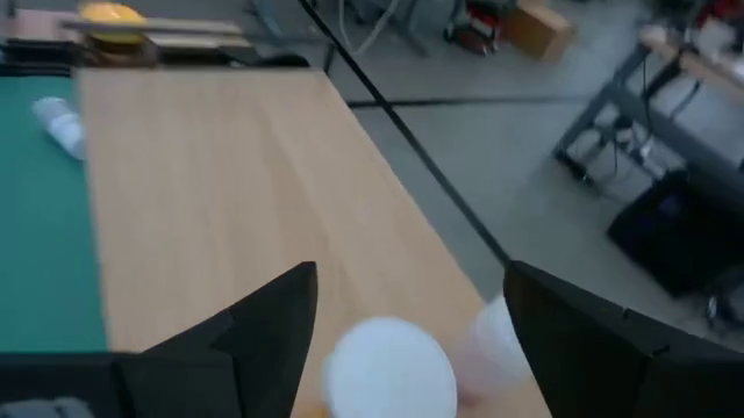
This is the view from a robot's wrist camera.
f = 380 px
1. I need to line up with the white bottle at column 55, row 115. How far sideways?
Options: 0.332 metres right | 0.332 metres left
0.332 metres left
2. how far in front of the tool tip is the white bottle at column 55, row 115, along the approach
Options: 1.249 metres | 0.141 metres | 0.291 metres | 0.603 metres
0.291 metres
